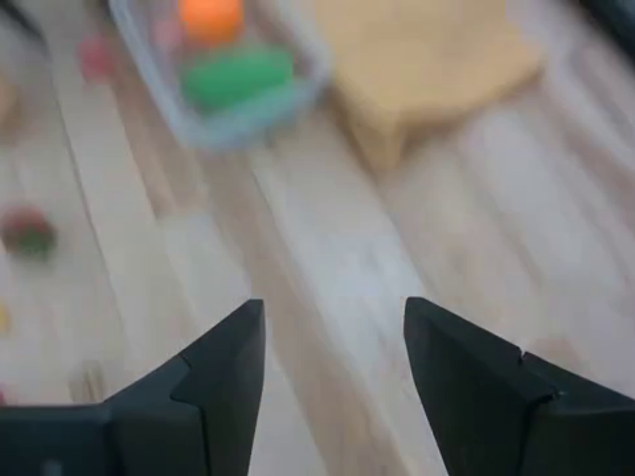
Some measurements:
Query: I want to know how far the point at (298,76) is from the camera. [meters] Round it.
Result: 0.32
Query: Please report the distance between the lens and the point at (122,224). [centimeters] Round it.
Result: 31
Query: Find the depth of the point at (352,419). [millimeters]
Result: 265
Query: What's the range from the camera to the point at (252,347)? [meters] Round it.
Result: 0.08
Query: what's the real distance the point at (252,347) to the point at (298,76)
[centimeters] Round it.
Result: 27
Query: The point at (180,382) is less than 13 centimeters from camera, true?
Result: Yep
